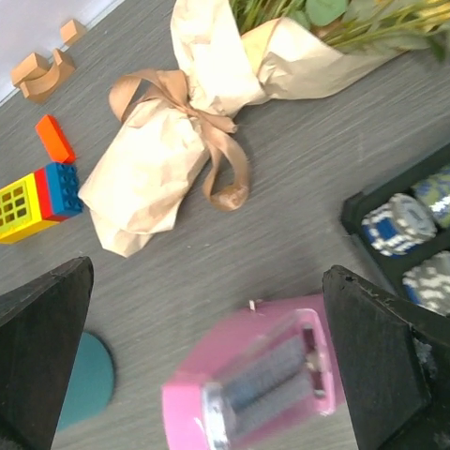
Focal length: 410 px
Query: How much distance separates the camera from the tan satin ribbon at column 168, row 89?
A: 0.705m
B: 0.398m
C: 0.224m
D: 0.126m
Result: B
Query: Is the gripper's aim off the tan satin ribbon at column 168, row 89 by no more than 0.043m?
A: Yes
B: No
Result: B
